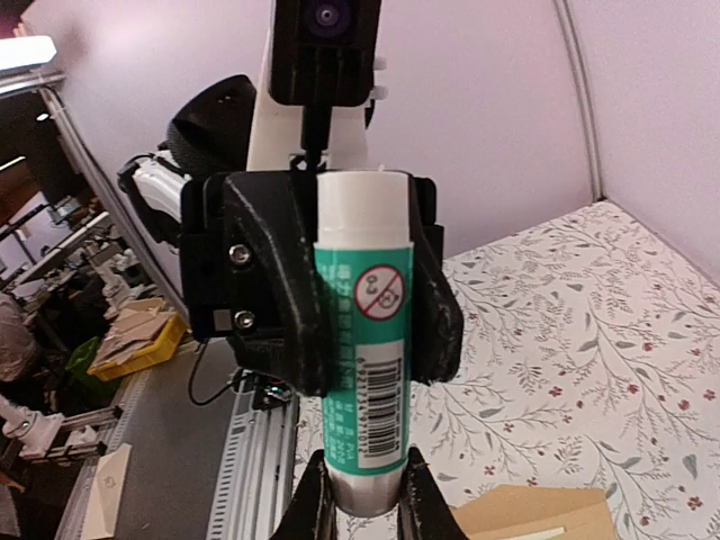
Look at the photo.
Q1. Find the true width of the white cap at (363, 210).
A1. Approximately 1.7 centimetres.

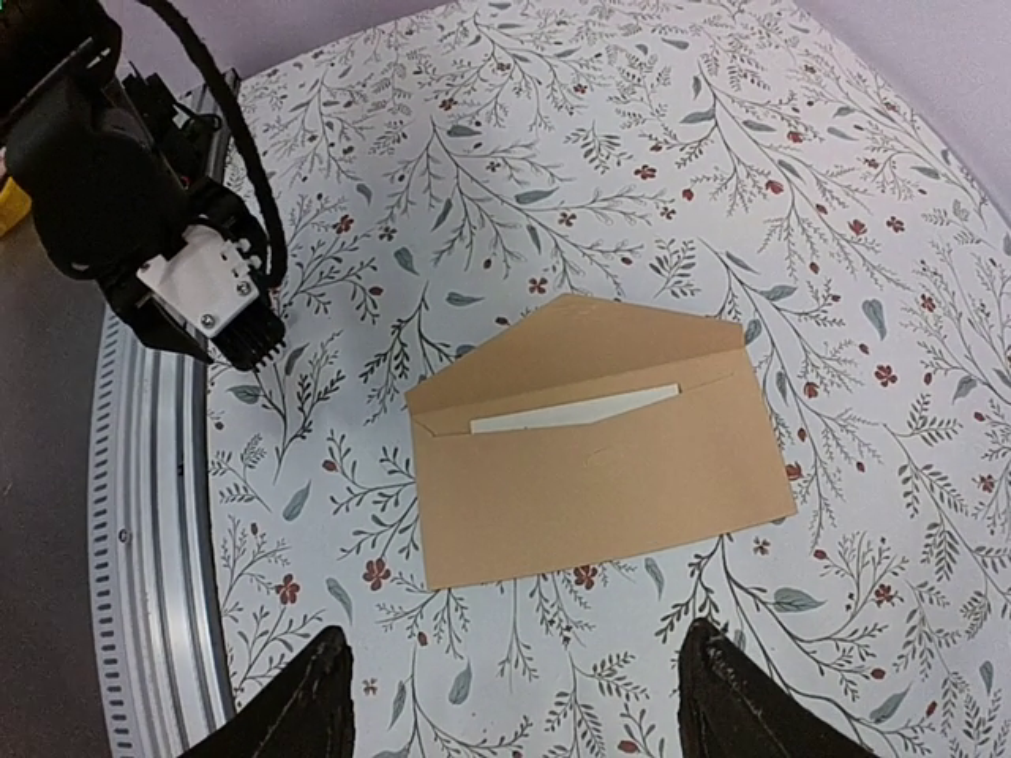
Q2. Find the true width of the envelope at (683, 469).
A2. Approximately 15.1 centimetres.

